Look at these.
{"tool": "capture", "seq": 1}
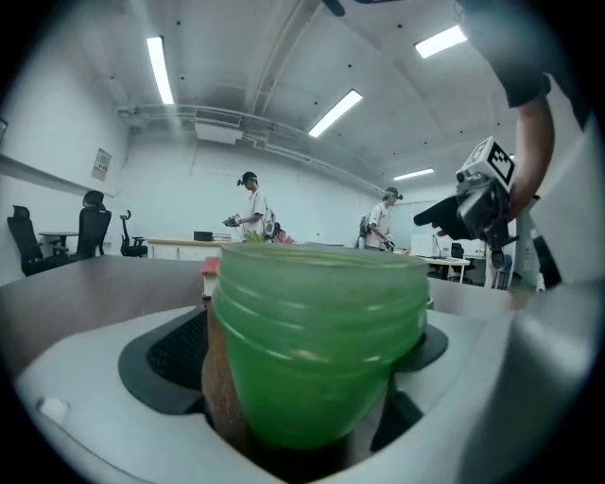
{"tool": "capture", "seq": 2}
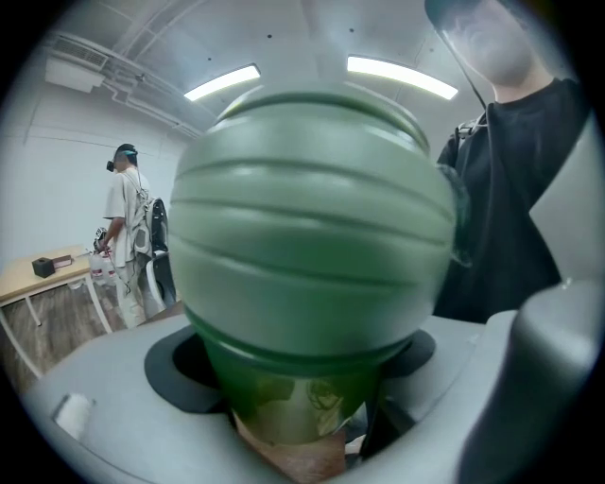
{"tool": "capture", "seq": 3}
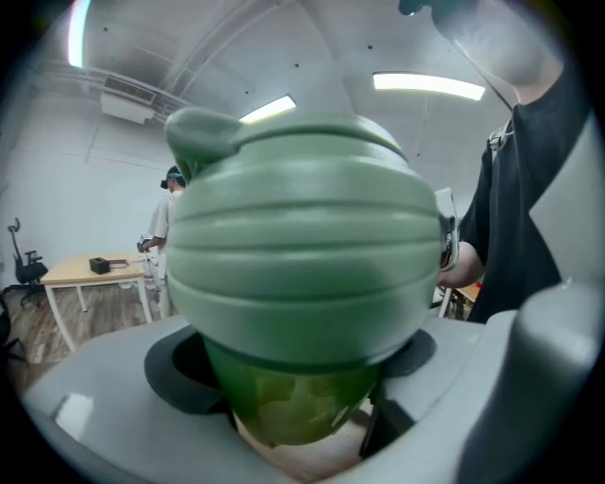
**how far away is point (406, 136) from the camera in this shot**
244 cm

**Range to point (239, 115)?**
240 cm

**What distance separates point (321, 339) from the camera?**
9 cm

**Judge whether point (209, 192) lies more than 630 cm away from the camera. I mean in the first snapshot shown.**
No

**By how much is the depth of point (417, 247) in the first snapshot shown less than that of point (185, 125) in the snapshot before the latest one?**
46 cm

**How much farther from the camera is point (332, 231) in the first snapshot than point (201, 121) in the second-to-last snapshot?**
191 cm

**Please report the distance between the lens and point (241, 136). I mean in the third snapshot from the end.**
252 cm

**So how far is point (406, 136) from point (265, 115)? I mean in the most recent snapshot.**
320 cm

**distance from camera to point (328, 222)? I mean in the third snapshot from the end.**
427 cm

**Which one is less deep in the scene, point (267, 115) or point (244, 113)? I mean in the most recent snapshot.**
Point (267, 115)

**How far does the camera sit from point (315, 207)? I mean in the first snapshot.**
401 cm

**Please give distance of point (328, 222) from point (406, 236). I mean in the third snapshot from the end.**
308 cm

